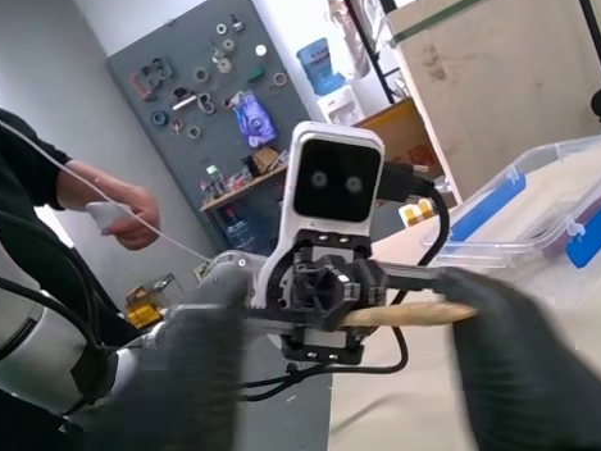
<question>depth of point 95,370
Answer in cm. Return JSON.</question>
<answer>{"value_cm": 36.3}</answer>
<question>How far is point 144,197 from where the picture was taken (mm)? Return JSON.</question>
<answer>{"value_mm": 875}</answer>
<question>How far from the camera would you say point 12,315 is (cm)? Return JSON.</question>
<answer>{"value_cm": 31.8}</answer>
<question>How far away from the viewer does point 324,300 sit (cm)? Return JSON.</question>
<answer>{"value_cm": 22.4}</answer>
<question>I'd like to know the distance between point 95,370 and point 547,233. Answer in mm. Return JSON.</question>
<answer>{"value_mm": 349}</answer>
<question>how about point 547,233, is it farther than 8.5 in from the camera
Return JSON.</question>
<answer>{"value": true}</answer>
